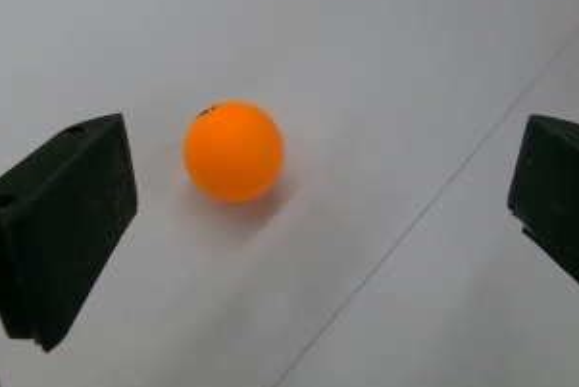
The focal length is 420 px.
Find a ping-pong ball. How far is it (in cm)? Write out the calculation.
Location: (231, 145)
Edge pixels: (183, 152), (283, 152)
Size in pixels = 283 − 183 = 100 px
Physical size ≈ 3.8 cm
Distance from the camera = focal length × physical size / size in pixels = 420 × 3.8 / 100 = 16.0 cm
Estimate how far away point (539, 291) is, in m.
0.165
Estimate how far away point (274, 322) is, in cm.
15.3
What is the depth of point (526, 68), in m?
0.228
